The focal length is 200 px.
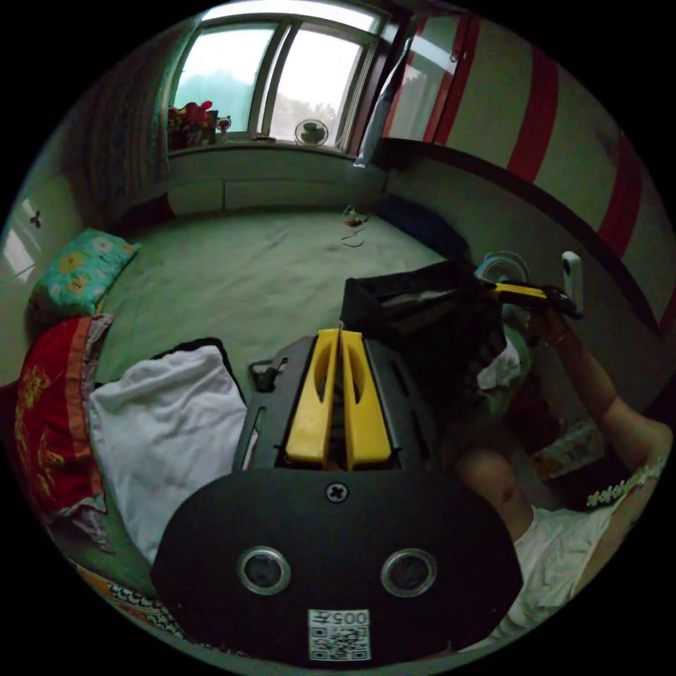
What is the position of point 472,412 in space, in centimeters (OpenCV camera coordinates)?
(36.2, 19.1, 46.1)

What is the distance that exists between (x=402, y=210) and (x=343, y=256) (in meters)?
0.997

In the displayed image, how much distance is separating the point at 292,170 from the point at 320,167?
0.223 meters

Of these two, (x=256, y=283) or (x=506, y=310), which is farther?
(x=506, y=310)

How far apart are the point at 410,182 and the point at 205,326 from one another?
6.029 ft

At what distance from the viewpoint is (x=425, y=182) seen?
1186 millimetres

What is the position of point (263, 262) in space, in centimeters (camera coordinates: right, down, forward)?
(-30.6, -31.3, 68.7)

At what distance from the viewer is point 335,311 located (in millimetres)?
588

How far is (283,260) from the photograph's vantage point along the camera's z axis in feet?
2.373

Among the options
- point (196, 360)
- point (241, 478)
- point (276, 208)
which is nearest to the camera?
point (241, 478)

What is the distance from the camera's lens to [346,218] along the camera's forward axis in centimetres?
127.0

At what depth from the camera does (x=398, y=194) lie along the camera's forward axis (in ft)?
4.708

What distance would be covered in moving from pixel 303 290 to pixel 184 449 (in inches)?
21.22

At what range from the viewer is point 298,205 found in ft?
4.258

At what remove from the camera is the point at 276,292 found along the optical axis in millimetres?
588

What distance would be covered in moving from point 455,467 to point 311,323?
52.6cm

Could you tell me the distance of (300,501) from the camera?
44 millimetres

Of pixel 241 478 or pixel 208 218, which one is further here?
pixel 208 218

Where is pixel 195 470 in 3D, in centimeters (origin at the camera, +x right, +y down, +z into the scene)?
(-21.2, 18.3, 20.1)

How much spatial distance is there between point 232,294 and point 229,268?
16.5 centimetres

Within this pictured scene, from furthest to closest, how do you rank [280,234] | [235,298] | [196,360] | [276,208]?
[276,208]
[280,234]
[235,298]
[196,360]

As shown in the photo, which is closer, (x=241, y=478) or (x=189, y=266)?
(x=241, y=478)

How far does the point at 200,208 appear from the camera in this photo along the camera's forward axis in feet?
3.045
